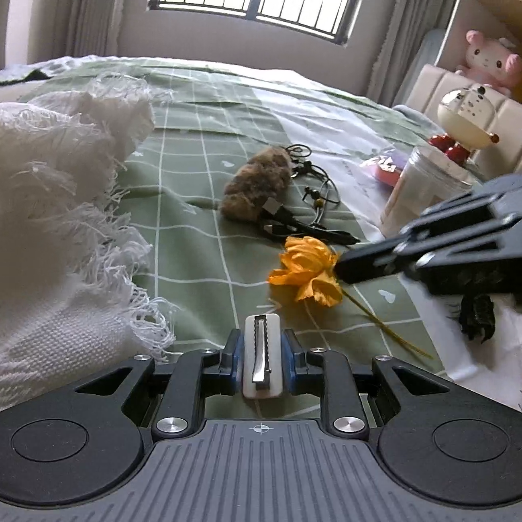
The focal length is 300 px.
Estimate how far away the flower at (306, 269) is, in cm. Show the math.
Real size ≈ 4.3 cm
Edges: (280, 256), (339, 285)
Size in pixels = √((339 - 280)² + (285 - 256)²) = 66 px
Depth = focal length × real size / size in pixels = 300 × 4.3 / 66 = 19.5 cm
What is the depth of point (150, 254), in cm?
19.6
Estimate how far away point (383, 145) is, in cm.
56.0
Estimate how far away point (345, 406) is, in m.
0.068
